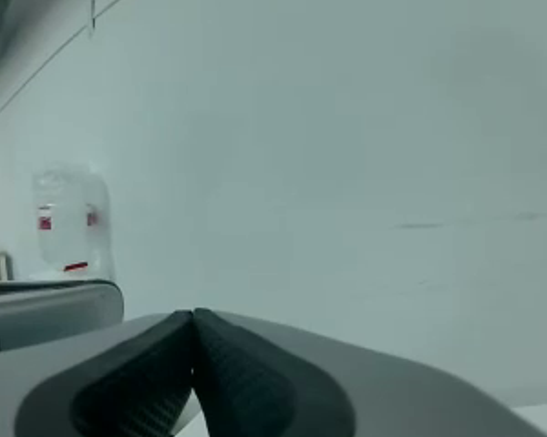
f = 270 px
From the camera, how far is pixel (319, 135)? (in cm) 71 cm.
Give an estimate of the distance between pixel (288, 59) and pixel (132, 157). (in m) 0.70 m.
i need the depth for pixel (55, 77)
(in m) 1.17 m.
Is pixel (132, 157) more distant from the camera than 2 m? No.
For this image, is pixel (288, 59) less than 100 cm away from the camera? Yes.
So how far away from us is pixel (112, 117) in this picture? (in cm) 100 cm.
